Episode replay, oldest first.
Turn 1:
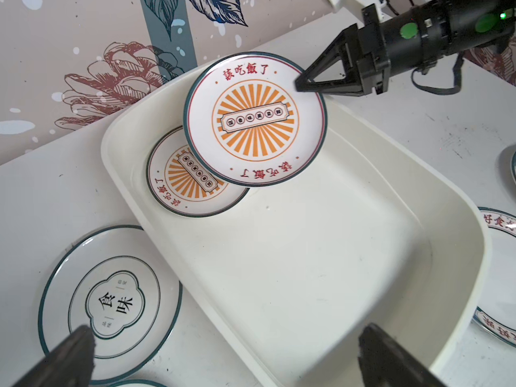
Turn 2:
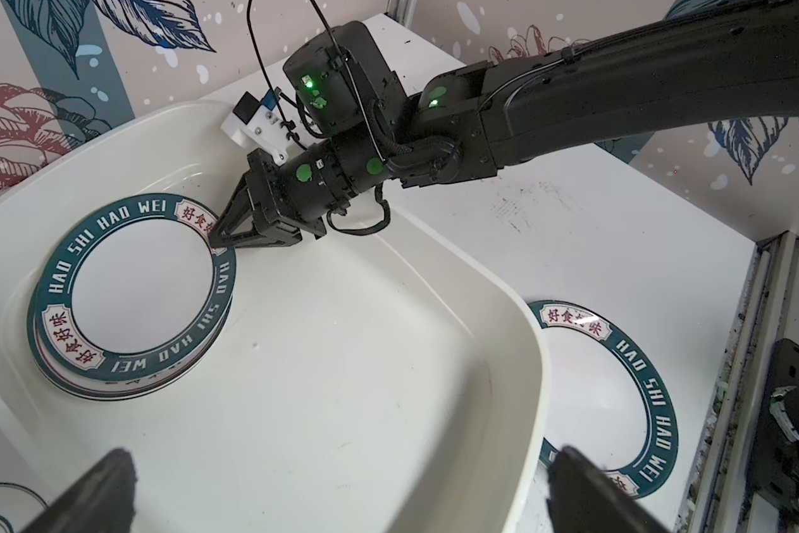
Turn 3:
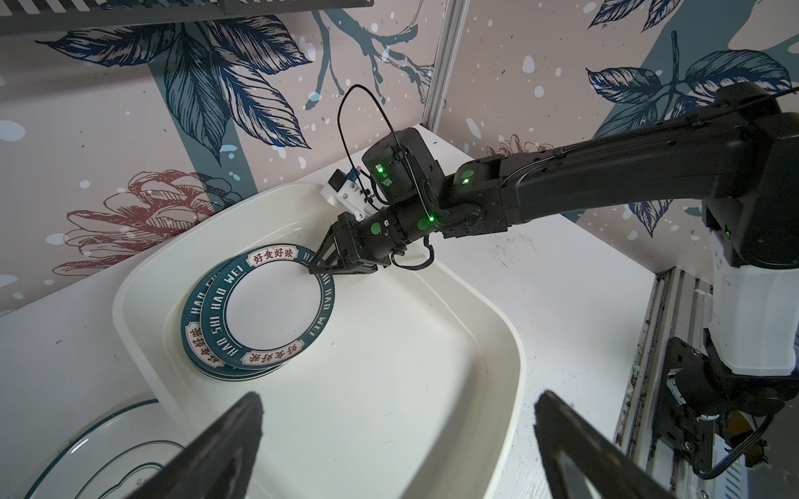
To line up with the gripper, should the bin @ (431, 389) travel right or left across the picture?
left

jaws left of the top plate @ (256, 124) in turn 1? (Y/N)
Y

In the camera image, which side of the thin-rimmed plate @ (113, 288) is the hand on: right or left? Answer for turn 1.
right

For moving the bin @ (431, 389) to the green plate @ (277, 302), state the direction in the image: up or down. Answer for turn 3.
up

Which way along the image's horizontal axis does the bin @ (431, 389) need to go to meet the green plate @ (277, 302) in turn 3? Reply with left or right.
left

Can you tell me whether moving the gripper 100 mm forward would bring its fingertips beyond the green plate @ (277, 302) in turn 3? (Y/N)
N

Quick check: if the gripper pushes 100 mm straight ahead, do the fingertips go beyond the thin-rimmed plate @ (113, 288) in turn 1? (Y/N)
N

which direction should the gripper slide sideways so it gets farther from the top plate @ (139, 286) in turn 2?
right

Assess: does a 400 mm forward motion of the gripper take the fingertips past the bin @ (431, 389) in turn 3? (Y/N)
Y

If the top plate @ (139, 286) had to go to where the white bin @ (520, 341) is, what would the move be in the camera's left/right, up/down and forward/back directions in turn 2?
right 360 mm; down 39 mm; back 46 mm

